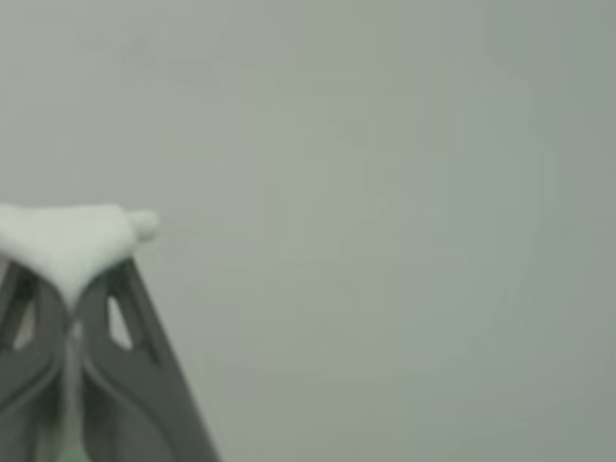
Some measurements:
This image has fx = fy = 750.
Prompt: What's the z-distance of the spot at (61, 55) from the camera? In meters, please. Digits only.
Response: 0.326

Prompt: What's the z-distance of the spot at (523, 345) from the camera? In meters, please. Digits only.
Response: 0.432

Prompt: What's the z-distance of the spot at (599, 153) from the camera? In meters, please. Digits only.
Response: 0.413

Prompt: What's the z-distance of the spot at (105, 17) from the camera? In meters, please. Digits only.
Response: 0.329

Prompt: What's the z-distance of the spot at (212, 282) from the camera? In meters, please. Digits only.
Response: 0.378

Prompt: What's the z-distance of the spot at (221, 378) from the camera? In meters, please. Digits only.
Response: 0.392

